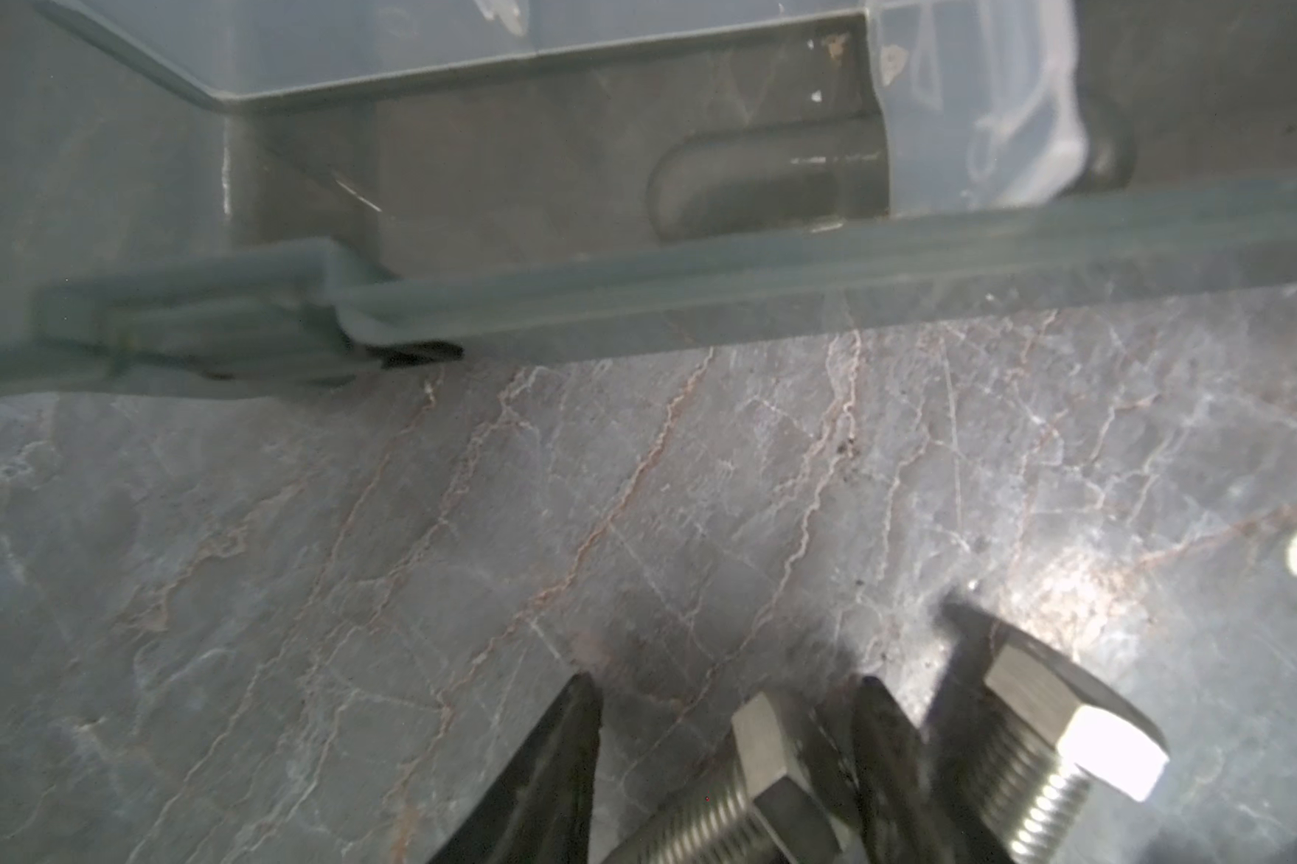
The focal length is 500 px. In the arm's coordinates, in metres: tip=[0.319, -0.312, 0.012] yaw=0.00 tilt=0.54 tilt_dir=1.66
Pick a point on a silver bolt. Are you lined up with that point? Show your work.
Silver bolt: at (1069, 736)
Spot straight below the gripper: (721, 694)
Offset right in the image ≈ 0.056 m
Offset up in the image ≈ 0.002 m
Image right, in the arm's axes = (cos(yaw), sin(yaw)) = (cos(0.00), sin(0.00)) = (1.000, 0.000)
Image up, in the arm's axes = (-sin(yaw), cos(yaw)) = (0.000, 1.000)
Move = offset right * image right + offset up * image up = 0.056 * (1.000, 0.000) + 0.002 * (0.000, 1.000) = (0.056, 0.002) m
Target = tip + move = (0.319, -0.312) + (0.056, 0.002) = (0.375, -0.310) m
Distance to move = sqrt(0.056^2 + 0.002^2) = 0.056 m
Lined up (within 0.02 m)? 0.056 >= 0.02, so no
